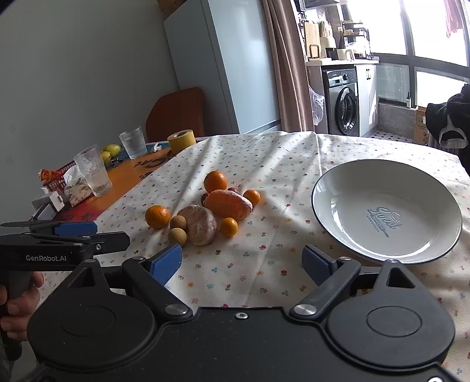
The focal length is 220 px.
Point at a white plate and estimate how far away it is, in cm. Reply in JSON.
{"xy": [385, 210], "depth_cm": 25.1}
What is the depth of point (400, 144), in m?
0.41
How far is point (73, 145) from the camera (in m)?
1.00
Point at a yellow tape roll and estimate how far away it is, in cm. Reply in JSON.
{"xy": [181, 140], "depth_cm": 60.4}
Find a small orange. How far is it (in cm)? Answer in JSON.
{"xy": [157, 215], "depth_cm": 31.5}
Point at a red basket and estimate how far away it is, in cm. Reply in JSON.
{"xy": [54, 184], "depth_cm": 46.6}
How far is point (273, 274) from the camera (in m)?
0.22
